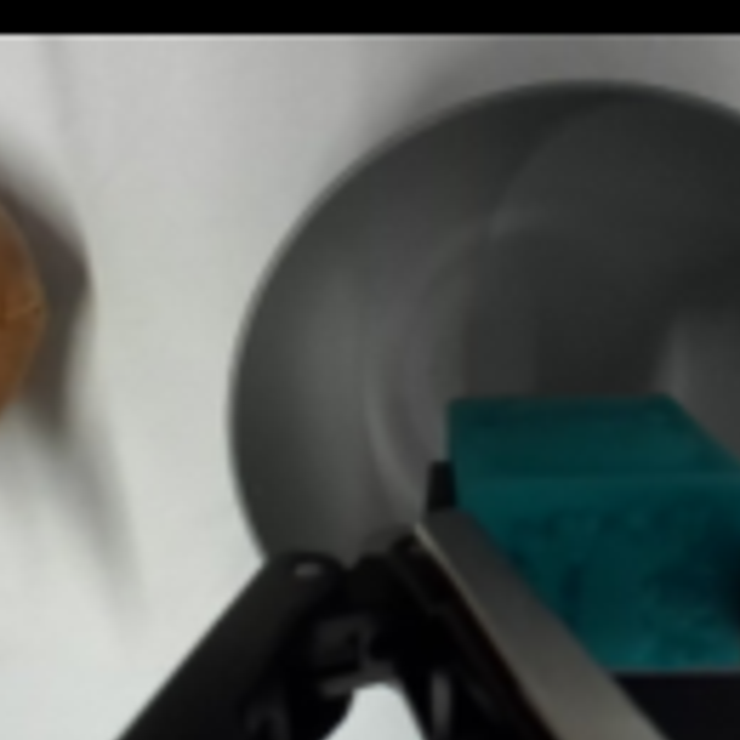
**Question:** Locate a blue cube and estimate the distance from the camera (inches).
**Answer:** (611,532), 4.5 inches

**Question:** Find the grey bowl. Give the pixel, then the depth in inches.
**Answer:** (372,327), 8.6 inches

